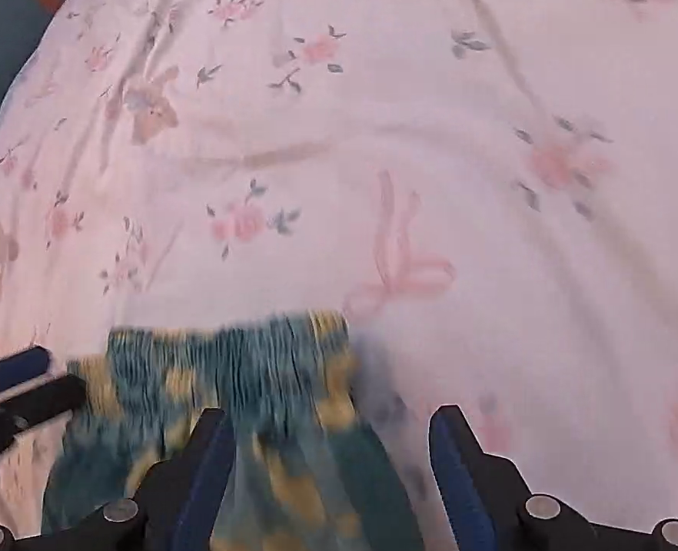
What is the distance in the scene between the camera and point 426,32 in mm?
204

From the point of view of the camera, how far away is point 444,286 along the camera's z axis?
0.556 ft

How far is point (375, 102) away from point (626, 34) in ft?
0.392

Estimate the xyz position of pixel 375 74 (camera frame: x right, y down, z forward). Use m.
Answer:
(0.018, -0.096, 0.212)

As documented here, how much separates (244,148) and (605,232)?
0.582 feet

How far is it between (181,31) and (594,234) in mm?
312

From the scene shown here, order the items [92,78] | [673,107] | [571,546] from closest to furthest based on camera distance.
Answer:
1. [571,546]
2. [673,107]
3. [92,78]

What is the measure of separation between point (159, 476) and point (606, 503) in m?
0.132

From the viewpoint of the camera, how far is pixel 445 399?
0.158 meters

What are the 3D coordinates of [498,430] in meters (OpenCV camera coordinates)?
(0.054, 0.051, 0.146)

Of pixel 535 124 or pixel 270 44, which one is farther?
pixel 270 44

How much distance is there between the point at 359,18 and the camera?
0.228m

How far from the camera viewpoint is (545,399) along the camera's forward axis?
0.463 feet

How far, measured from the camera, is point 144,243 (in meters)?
0.258

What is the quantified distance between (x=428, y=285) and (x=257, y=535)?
0.354ft

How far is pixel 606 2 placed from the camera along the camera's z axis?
16.2 centimetres

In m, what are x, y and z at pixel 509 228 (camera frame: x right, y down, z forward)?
(0.061, -0.017, 0.163)

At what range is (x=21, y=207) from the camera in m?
0.339

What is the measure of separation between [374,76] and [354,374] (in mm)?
137

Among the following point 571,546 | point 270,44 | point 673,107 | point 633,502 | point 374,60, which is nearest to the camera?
point 571,546

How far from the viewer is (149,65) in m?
0.308

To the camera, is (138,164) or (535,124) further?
(138,164)

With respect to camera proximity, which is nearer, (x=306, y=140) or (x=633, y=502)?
(x=633, y=502)
